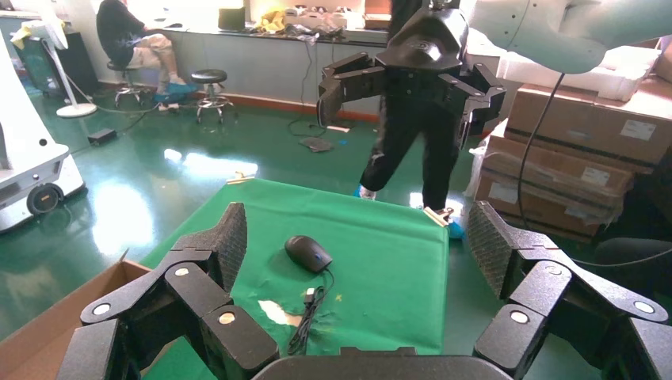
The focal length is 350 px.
So how far away from us is the mouse near (307, 252) in this picture?
a. 0.44 m
b. 0.71 m
c. 0.27 m
Answer: b.
So how far away from us is point (388, 294) in this picture?
a. 0.66 m
b. 0.39 m
c. 0.14 m
d. 0.23 m
Answer: a.
So how far away from us is point (245, 301) in this picture?
a. 0.21 m
b. 1.12 m
c. 0.64 m
d. 0.37 m
Answer: c.
So how far away from us is point (313, 268) in this picture?
a. 0.70 m
b. 0.34 m
Answer: a.
